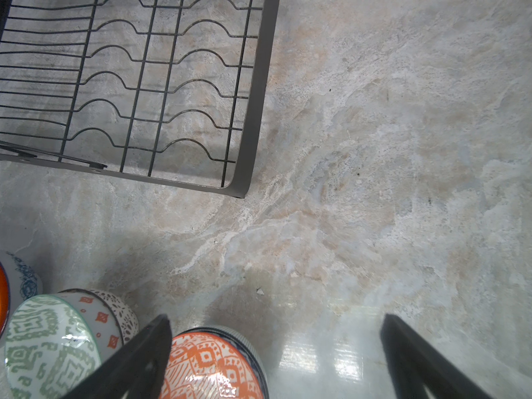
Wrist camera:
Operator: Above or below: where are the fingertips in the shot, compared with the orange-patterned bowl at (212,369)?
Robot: above
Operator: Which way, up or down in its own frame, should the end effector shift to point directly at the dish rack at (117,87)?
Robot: up
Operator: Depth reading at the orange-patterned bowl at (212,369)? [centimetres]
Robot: 17.9
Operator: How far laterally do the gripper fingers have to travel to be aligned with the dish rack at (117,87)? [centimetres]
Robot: left 21.1
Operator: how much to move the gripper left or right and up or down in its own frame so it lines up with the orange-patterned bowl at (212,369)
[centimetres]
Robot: left 5.0, then down 10.7
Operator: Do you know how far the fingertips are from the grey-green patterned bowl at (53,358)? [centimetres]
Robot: 29.3
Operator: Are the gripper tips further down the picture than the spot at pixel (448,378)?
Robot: no
